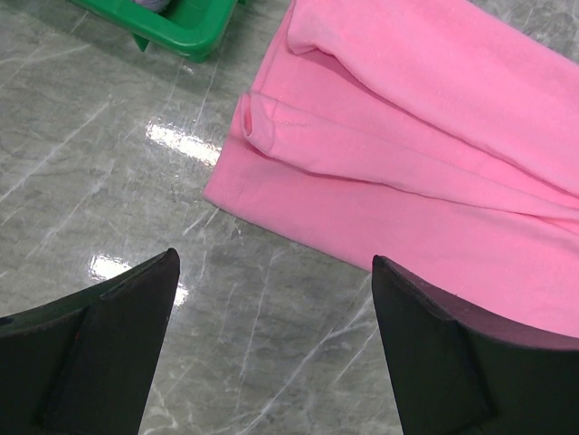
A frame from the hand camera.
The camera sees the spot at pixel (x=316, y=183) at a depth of 26.3 cm.
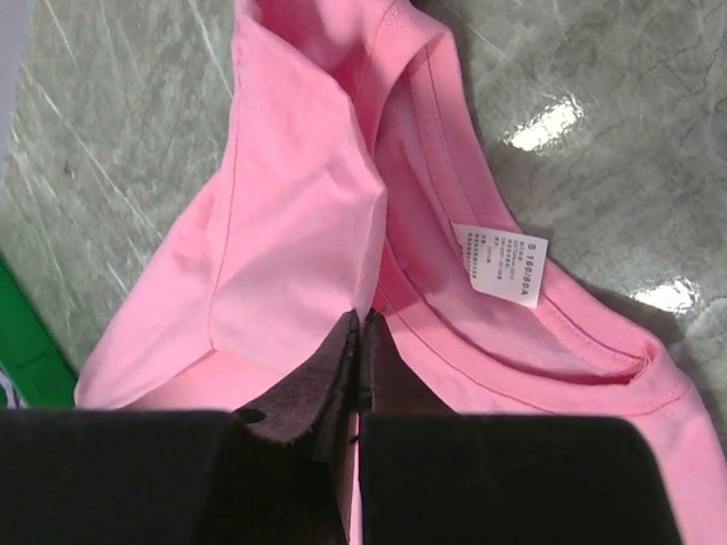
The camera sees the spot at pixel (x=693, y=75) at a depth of 15.1 cm.
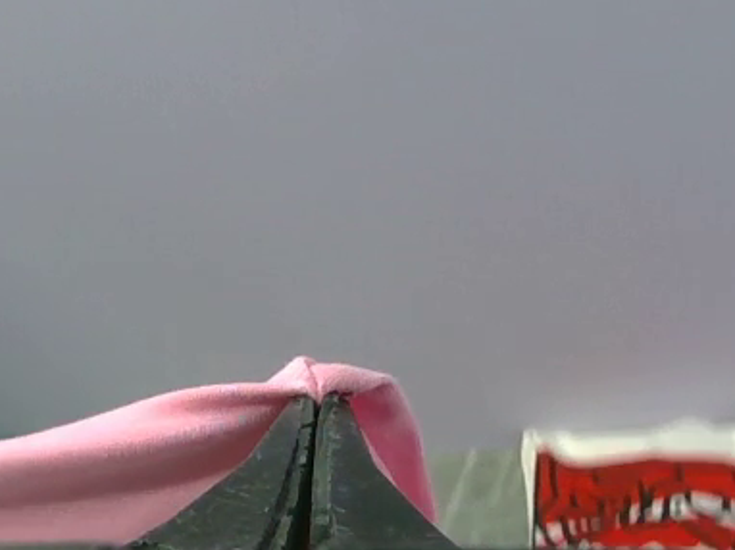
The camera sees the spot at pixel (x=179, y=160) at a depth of 78.3 cm.
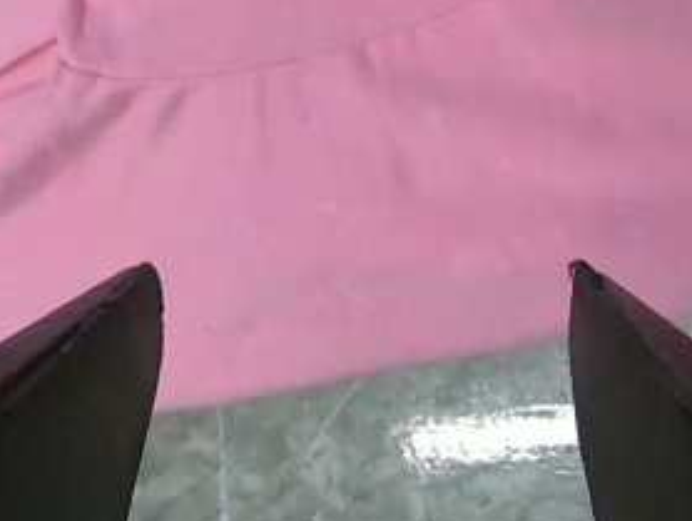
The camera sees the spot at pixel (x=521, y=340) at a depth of 24.4 cm.
